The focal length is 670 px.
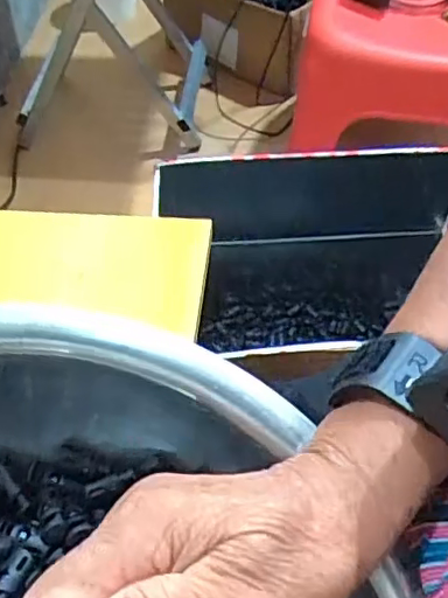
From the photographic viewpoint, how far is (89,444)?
0.336 metres

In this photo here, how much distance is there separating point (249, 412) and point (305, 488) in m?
0.076

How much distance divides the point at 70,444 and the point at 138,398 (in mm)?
47

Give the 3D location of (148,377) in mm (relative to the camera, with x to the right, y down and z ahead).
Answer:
(-35, 36, 312)

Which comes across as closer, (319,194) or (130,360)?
(130,360)

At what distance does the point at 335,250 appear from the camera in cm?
92.3

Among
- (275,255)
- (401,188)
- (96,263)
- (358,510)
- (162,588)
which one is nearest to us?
(162,588)

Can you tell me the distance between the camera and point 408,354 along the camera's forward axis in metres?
0.272

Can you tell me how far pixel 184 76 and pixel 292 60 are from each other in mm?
241

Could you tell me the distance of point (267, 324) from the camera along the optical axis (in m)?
0.931

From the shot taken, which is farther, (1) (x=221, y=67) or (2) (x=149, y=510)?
(1) (x=221, y=67)

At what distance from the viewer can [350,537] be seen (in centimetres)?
23.2

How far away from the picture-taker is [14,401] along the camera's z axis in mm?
315

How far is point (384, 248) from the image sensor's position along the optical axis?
3.018ft

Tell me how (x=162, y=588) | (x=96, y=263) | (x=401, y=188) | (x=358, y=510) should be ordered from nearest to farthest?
(x=162, y=588) < (x=358, y=510) < (x=96, y=263) < (x=401, y=188)

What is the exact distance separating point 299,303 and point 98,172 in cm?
58.4

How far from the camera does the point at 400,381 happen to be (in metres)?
0.263

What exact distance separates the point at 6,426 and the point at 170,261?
242 mm

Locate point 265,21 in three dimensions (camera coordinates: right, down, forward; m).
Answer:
(0.080, -0.536, 1.285)

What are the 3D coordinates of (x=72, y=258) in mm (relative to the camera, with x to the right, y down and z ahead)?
(-121, -33, 540)

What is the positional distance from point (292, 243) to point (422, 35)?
1.428 ft

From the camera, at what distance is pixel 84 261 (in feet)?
1.773

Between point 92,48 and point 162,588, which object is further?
point 92,48
